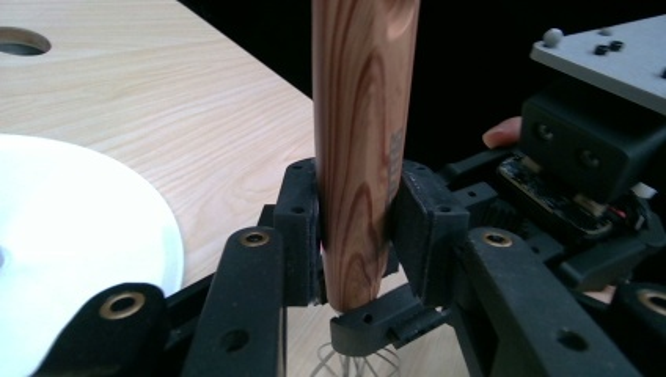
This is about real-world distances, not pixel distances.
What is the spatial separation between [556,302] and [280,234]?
54mm

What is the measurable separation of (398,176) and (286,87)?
0.429 meters

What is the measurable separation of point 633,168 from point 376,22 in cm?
10.4

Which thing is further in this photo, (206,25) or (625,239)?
(206,25)

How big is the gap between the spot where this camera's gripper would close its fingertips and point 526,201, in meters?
0.077

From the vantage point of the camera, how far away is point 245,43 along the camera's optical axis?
1.537m

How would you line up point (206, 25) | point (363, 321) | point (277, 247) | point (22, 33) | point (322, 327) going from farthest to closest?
point (206, 25), point (22, 33), point (322, 327), point (363, 321), point (277, 247)

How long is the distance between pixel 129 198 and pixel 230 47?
0.324 m

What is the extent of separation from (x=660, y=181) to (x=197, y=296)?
0.155m

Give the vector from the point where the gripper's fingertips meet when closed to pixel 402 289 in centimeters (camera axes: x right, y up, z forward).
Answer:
(1.4, -2.7, 0.1)

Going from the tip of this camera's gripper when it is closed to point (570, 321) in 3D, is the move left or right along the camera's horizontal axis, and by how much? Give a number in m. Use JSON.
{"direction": "right", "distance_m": 0.027}

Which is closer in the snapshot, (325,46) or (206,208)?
(325,46)

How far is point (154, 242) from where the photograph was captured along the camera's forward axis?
0.237 metres

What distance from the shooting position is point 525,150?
14.3 cm

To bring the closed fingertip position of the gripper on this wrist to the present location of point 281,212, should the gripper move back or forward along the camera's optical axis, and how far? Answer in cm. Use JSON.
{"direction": "back", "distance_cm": 3.1}

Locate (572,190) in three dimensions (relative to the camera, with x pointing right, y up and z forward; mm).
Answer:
(97, -1, 137)

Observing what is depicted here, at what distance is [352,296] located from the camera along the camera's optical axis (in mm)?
106

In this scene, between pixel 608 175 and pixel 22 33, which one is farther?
pixel 22 33

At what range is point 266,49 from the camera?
147.7 cm

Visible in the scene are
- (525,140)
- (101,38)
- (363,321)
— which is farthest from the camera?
(101,38)

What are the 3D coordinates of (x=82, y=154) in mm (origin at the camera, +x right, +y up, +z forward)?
(-191, 26, 258)

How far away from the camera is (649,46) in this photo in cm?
11.8

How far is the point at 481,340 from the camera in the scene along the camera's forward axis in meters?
0.068

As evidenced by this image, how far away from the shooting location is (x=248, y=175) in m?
0.337

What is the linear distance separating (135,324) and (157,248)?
0.661 ft

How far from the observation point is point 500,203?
0.150 meters

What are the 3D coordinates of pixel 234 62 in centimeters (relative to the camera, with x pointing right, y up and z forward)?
(-13.7, 17.7, 47.4)
